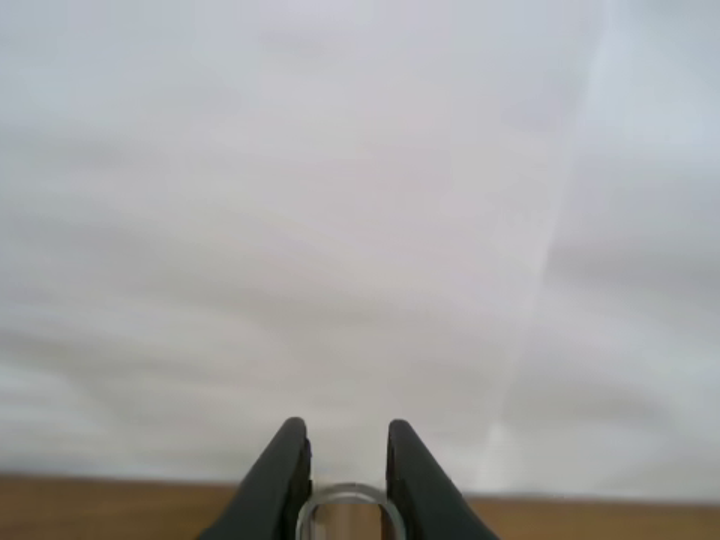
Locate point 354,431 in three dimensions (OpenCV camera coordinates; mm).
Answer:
(-4, 102, 308)

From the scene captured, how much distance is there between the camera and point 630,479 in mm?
335

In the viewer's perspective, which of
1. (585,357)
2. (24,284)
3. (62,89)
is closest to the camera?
(62,89)

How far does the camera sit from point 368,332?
28.2cm

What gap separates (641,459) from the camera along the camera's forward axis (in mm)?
330

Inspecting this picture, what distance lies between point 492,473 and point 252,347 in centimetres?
18.3

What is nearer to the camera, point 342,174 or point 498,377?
point 342,174

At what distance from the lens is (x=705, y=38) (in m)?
0.224

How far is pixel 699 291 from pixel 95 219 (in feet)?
1.093

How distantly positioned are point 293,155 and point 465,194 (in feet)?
0.292

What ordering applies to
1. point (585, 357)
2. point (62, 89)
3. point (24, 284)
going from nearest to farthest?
point (62, 89) → point (24, 284) → point (585, 357)

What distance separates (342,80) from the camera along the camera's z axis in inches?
8.83

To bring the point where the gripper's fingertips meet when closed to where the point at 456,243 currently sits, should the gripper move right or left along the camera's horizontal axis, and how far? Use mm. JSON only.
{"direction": "right", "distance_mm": 54}

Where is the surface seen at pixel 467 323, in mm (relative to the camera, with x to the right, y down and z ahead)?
(61, 31, 281)

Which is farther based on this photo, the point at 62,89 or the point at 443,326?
the point at 443,326

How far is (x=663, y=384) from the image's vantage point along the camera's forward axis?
30.5 centimetres

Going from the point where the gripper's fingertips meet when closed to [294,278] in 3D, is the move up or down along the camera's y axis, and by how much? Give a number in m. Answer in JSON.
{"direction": "up", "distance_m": 0.032}

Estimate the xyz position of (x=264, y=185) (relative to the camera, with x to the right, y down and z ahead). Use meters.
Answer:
(-0.048, -0.043, 0.243)

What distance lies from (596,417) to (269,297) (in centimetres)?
22.1

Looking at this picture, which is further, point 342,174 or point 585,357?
point 585,357

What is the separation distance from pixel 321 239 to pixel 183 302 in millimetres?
87

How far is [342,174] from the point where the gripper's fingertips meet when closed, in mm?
169

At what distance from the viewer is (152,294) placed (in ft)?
0.878

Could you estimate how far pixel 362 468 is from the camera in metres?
0.319

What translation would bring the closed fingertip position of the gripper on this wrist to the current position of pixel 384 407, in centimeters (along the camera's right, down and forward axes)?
(1.8, 4.9, 20.7)

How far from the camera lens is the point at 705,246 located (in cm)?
26.7

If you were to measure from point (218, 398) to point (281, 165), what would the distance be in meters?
0.152
